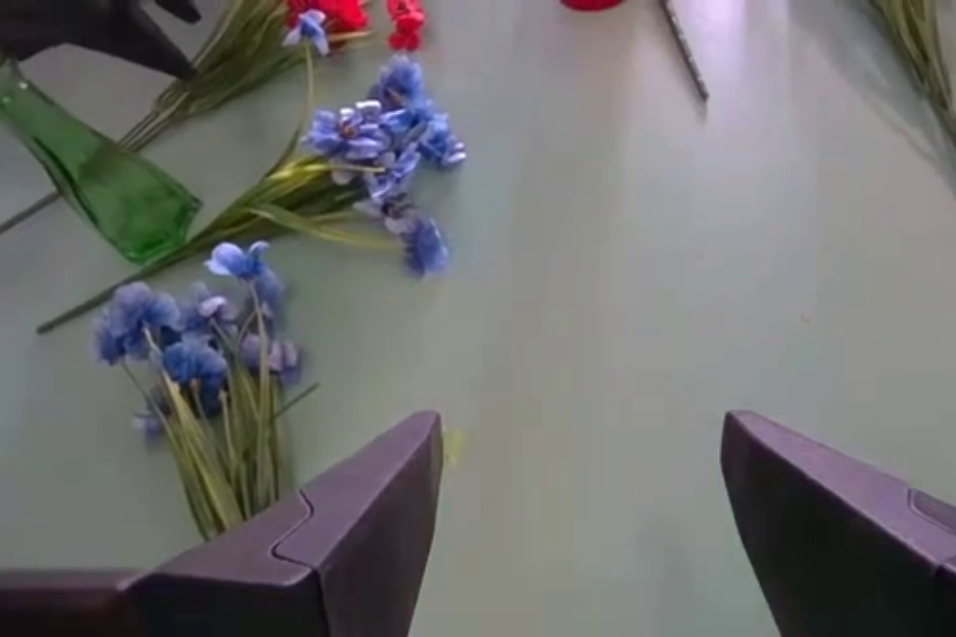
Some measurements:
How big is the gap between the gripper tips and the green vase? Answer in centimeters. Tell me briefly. 36.8 centimetres away.
